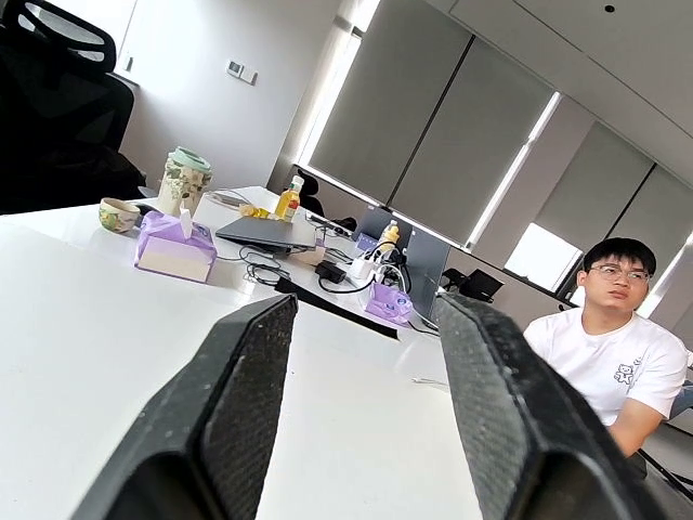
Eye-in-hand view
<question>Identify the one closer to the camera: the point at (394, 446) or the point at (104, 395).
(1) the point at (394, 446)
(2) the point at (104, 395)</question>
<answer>(2) the point at (104, 395)</answer>
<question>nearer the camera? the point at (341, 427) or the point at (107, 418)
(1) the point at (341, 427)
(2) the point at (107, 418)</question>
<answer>(2) the point at (107, 418)</answer>
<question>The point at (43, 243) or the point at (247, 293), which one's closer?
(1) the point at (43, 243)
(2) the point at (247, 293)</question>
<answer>(1) the point at (43, 243)</answer>
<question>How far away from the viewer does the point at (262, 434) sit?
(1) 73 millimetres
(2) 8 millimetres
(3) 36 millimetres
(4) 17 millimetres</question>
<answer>(1) 73 millimetres</answer>
